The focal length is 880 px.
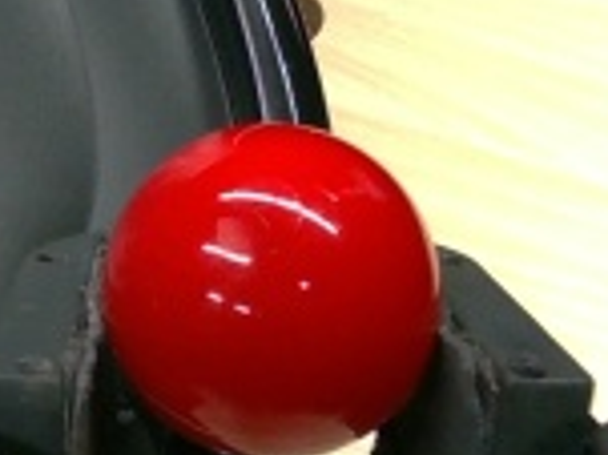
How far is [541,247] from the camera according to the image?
11.07 inches

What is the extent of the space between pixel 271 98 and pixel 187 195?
0.06m

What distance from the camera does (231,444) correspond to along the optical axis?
0.09 metres

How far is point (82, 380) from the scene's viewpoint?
7.7cm

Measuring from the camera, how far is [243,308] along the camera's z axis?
0.266 ft

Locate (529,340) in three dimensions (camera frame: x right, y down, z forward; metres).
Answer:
(0.021, 0.011, 0.086)

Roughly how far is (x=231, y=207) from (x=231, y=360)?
0.01m

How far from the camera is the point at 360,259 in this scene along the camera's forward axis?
0.277 ft

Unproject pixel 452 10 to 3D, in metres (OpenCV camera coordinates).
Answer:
(0.055, -0.084, 0.354)

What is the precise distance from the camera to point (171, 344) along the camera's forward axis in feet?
0.27

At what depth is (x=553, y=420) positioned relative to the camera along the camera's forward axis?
0.260 feet

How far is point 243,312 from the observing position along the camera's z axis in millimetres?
81

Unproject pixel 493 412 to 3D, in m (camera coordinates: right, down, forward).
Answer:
(0.016, 0.016, 0.079)

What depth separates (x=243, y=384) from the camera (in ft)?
0.27
